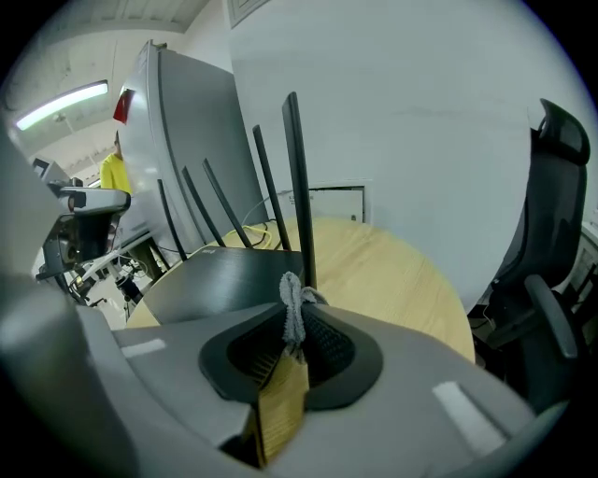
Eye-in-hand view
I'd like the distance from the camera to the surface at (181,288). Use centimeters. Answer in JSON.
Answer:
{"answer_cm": 16.5}
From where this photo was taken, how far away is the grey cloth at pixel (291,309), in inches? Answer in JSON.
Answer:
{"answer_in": 3.9}
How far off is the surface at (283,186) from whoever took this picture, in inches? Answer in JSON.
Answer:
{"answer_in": 19.1}
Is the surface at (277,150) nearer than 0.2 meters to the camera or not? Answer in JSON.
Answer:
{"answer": false}
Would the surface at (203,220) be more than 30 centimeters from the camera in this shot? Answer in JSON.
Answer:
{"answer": true}
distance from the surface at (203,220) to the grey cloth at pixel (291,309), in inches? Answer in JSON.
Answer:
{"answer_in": 19.6}
